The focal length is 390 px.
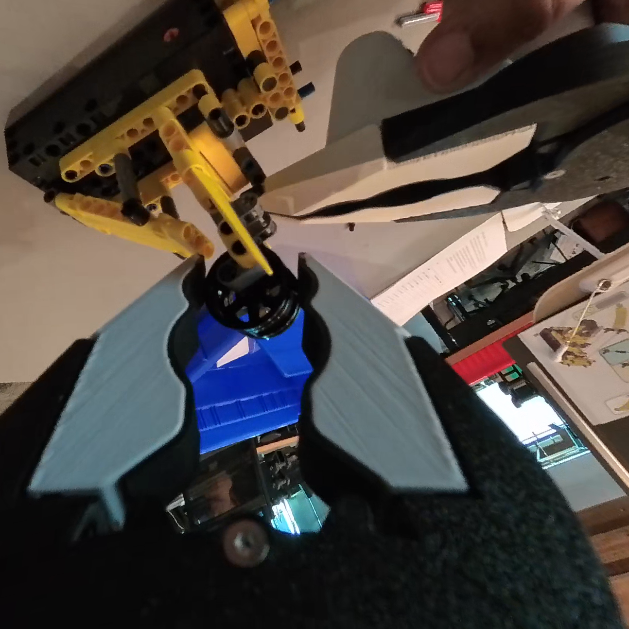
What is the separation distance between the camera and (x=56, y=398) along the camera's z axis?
72 millimetres

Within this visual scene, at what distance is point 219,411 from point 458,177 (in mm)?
437

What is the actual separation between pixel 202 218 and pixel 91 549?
0.789ft

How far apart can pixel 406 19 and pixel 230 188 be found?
0.488ft

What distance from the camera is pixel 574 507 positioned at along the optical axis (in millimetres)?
5121

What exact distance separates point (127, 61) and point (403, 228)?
35.1 cm

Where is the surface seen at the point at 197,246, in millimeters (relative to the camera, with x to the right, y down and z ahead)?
(-43, -25, 135)

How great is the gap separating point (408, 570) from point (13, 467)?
6.2cm

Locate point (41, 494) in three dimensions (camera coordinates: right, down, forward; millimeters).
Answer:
(-44, 28, 57)

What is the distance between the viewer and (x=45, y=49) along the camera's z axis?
0.132m

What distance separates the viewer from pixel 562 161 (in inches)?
5.40

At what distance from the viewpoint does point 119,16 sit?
0.137 metres

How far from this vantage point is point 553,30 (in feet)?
0.423

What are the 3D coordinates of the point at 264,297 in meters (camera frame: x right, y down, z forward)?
(-0.018, -0.006, 0.128)

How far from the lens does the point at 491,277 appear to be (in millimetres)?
3965

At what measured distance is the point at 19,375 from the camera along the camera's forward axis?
313 millimetres

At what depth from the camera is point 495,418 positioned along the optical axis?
0.082 meters
